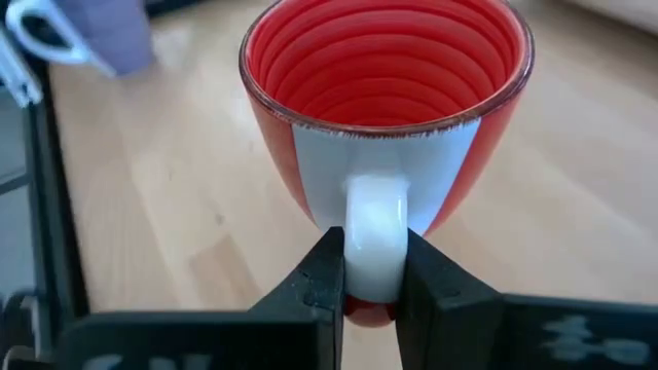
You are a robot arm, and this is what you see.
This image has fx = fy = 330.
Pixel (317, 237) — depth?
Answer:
About 23.7 centimeters.
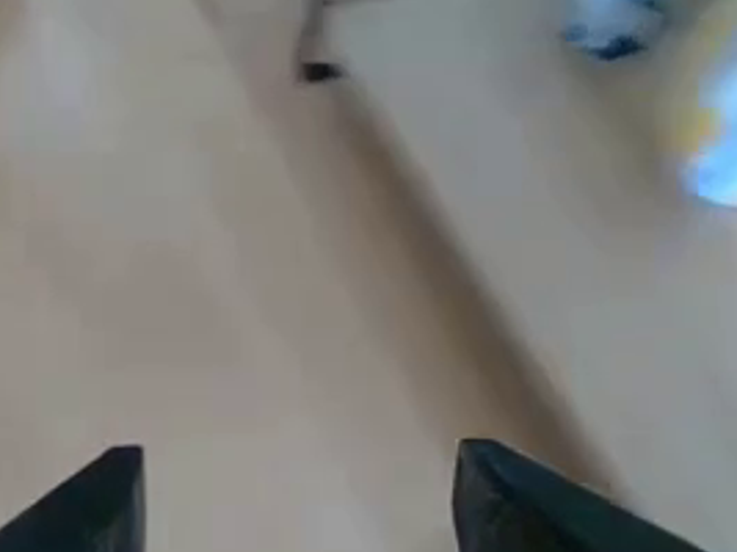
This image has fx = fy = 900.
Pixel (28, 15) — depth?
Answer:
About 48.8 centimeters.
